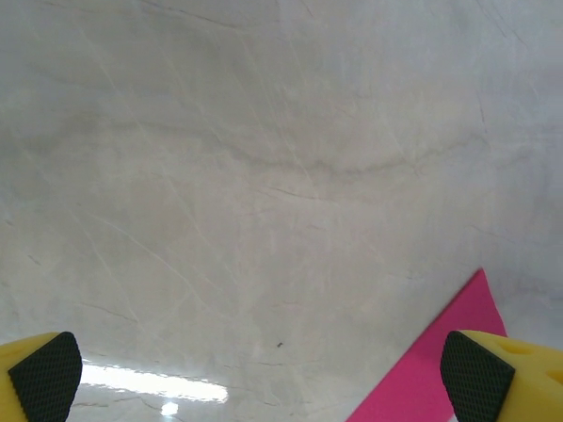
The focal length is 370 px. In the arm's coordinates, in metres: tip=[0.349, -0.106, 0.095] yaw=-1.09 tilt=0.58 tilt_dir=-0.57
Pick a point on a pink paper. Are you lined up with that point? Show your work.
Pink paper: at (409, 403)
Going straight down, the gripper lands at: (169, 267)
Gap right in the image ≈ 0.166 m
Gap up in the image ≈ -0.132 m
Image right, in the arm's axes = (cos(yaw), sin(yaw)) = (cos(-1.09), sin(-1.09)) = (0.462, -0.887)
Image up, in the arm's axes = (-sin(yaw), cos(yaw)) = (0.887, 0.462)
Move = gap right · image right + gap up · image up = 0.166 · (0.462, -0.887) + (-0.132) · (0.887, 0.462) = (-0.040, -0.208) m
New position = tip + move = (0.349, -0.106) + (-0.040, -0.208) = (0.309, -0.314) m
Distance to move = √((-0.040)² + (-0.208)²) = 0.212 m
Lined up (within 0.02 m)? 0.212 ≥ 0.02, so no
